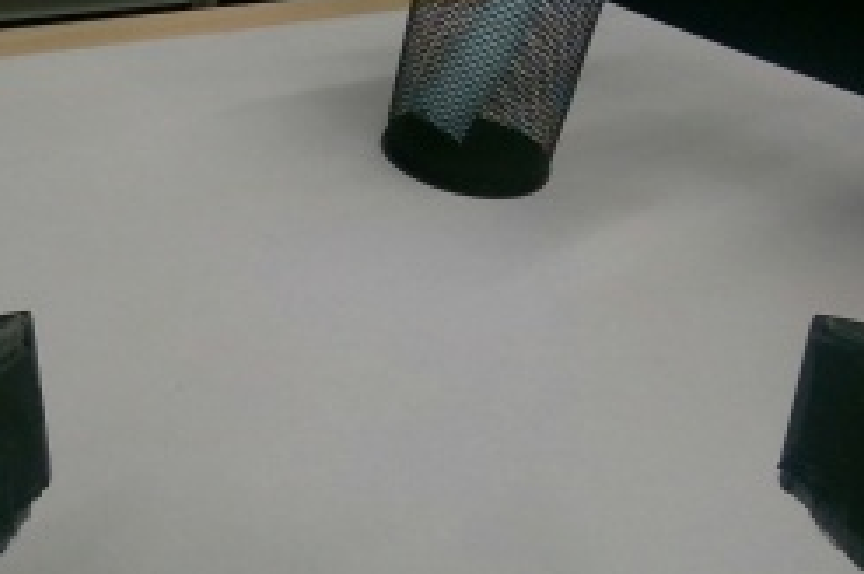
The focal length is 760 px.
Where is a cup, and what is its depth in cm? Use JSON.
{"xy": [501, 19], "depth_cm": 29.6}
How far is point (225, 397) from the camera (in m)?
0.217
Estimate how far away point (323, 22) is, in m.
0.521
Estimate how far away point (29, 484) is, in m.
0.082
